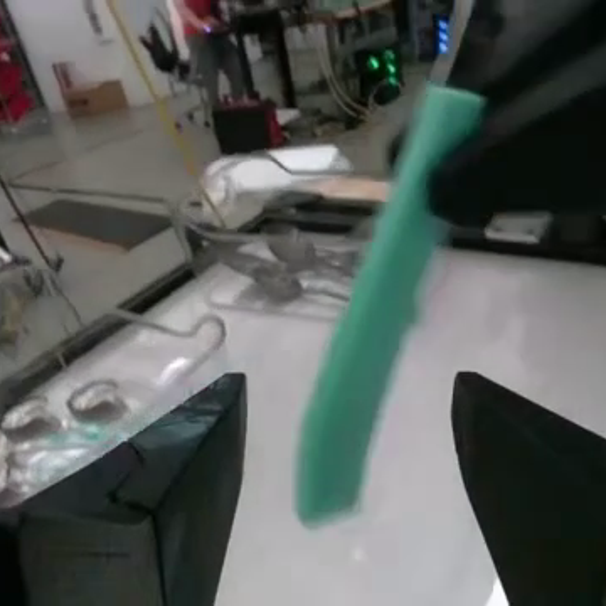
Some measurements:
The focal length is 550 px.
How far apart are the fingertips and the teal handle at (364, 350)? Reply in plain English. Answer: The distance from the fingertips to the teal handle at (364, 350) is 0.013m.
